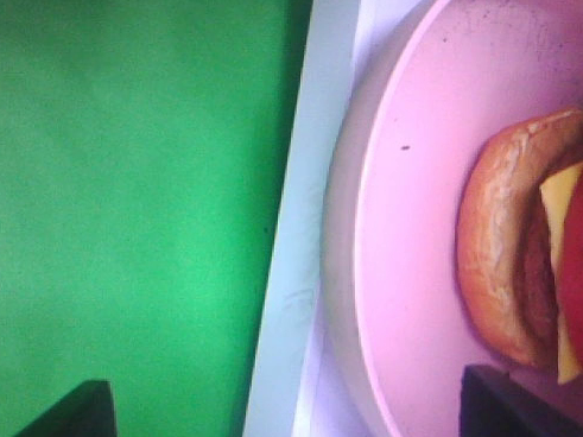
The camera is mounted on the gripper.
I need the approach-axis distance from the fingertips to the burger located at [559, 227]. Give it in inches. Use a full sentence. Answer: The axial distance from the jaws to the burger located at [559, 227] is 3.4 inches.
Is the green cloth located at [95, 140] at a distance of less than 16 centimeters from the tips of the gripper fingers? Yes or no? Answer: yes
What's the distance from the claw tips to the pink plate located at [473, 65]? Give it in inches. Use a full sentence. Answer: The pink plate located at [473, 65] is located 6.3 inches from the end effector's fingertips.
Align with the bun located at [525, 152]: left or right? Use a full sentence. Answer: From the hand's current position, the bun located at [525, 152] is to the right.
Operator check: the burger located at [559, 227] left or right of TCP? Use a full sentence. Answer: Horizontally, the burger located at [559, 227] is offset from the gripper to the right.
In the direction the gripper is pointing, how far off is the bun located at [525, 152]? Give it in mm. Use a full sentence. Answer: Projected onto the approach axis, the distance from the fingertips to the bun located at [525, 152] comes to 114 millimeters.
